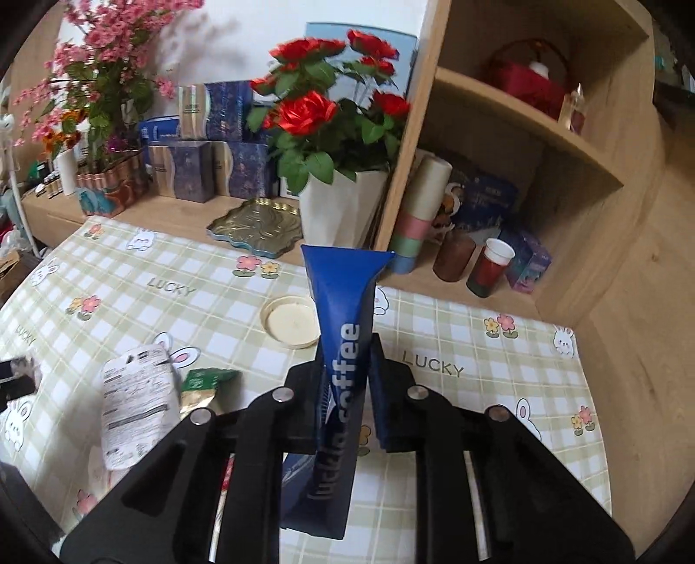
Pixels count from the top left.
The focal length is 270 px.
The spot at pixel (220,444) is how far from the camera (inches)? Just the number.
2.4
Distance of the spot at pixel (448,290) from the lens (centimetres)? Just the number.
52.1
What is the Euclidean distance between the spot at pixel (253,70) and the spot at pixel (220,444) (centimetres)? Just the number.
86.8
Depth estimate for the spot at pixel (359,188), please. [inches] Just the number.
16.4
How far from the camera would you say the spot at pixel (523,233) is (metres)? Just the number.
0.572
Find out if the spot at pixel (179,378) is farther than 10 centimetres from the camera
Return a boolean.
true
